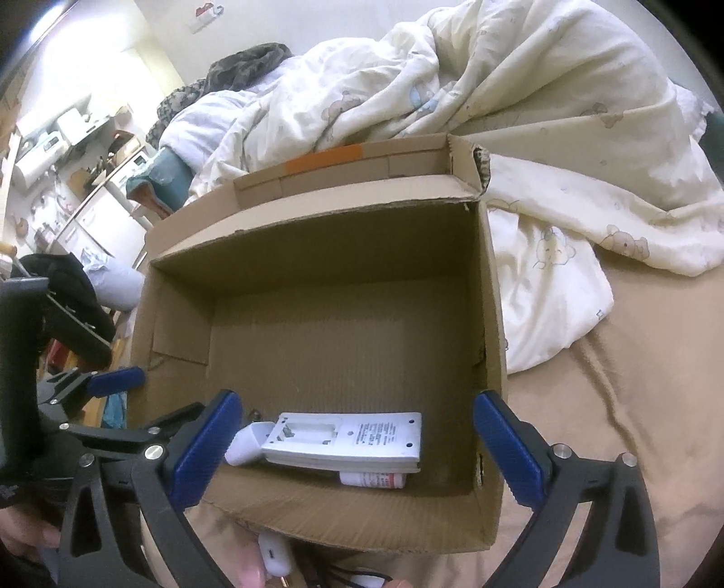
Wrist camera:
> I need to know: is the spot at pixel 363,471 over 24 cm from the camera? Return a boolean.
false
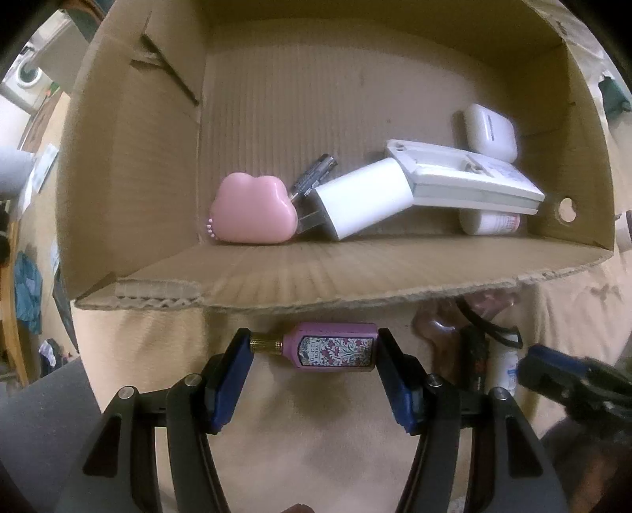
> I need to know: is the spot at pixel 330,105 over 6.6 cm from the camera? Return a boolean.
true
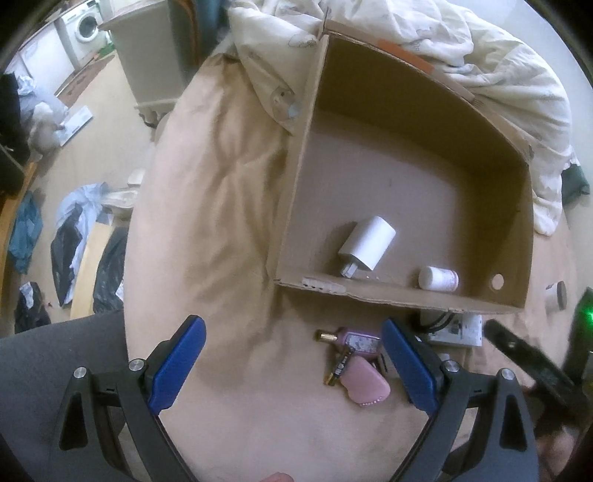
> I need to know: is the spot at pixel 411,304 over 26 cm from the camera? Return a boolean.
false
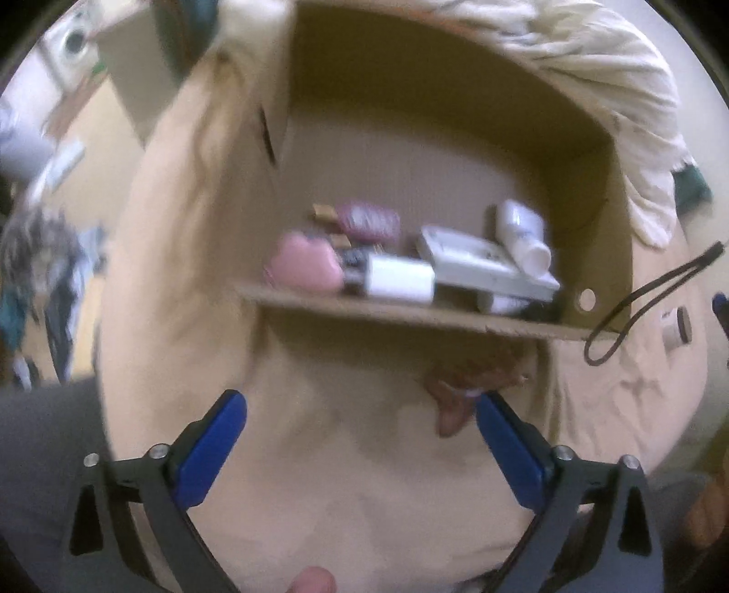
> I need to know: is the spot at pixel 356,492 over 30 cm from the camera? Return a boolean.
false
